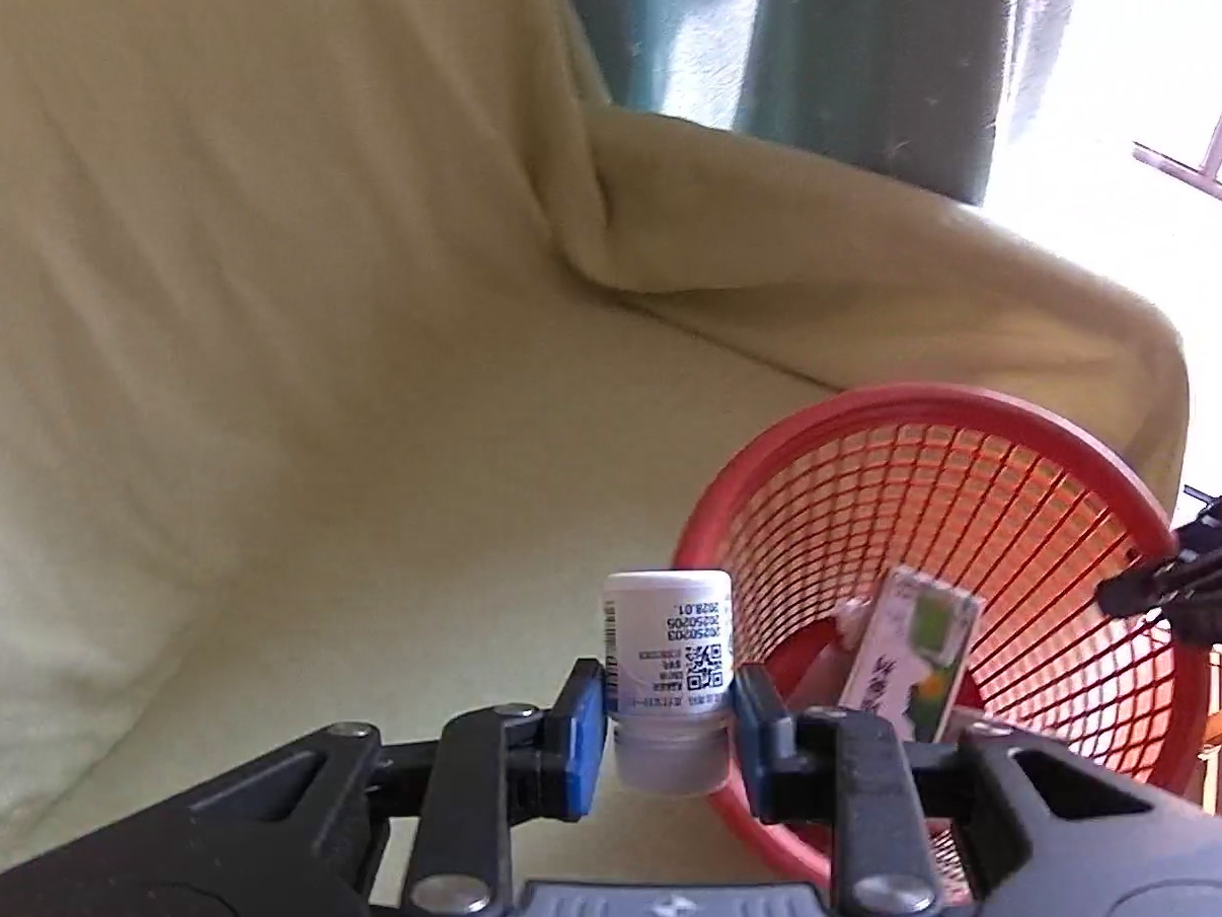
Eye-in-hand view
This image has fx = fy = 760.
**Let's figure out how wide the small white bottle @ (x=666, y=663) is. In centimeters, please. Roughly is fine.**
around 2 centimeters

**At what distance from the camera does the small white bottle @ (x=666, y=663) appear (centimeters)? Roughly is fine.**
around 13 centimeters

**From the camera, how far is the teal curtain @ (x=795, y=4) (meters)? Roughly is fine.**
around 0.54 meters

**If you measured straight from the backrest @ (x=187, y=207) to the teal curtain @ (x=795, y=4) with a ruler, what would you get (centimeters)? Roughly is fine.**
around 51 centimeters

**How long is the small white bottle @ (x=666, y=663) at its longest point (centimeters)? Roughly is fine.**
around 4 centimeters

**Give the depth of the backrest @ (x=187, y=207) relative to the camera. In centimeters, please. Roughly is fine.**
around 29 centimeters

